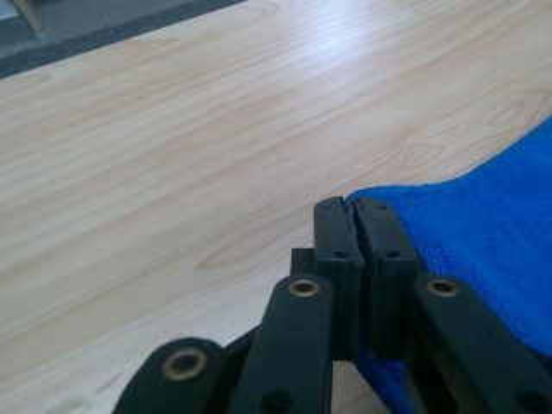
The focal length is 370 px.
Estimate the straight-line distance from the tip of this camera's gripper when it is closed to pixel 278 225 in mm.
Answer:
88

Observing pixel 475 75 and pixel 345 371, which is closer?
pixel 345 371

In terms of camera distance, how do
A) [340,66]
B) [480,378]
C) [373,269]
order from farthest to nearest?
[340,66]
[373,269]
[480,378]

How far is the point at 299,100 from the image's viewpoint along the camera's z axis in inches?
9.41

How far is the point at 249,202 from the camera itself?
204 mm

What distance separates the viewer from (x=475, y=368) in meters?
0.05

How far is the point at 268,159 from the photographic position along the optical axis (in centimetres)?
21.7

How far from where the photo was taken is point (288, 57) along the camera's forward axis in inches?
10.20

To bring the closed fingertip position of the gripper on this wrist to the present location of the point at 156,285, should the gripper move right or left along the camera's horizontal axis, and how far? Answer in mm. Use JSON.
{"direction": "left", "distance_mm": 77}

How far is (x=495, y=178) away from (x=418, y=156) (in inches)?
1.78

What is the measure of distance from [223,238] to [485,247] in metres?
0.13

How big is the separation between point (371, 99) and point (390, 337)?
191 millimetres

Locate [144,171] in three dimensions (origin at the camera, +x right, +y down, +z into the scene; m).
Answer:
(-0.073, -0.020, 0.216)

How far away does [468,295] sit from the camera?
0.221 feet

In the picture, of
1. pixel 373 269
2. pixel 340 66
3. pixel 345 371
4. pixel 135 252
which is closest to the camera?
pixel 373 269

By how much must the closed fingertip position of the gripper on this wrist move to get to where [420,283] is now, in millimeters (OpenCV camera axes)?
(8, 9, -39)

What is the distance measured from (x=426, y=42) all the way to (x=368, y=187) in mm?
139

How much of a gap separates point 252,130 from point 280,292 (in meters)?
0.17

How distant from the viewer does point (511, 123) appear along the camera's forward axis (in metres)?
0.23

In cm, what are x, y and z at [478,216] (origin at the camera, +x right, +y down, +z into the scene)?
(10.8, 0.5, 19.0)

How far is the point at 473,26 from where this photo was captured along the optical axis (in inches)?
10.78

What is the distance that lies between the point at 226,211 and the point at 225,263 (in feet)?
0.10

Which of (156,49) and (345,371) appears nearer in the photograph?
(345,371)

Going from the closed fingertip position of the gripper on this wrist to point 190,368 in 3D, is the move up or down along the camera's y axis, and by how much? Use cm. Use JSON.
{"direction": "down", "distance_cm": 1.9}

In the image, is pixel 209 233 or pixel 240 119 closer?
pixel 209 233

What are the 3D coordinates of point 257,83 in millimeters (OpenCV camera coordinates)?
(-11, -81, 248)

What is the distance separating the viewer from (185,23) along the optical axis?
0.917ft
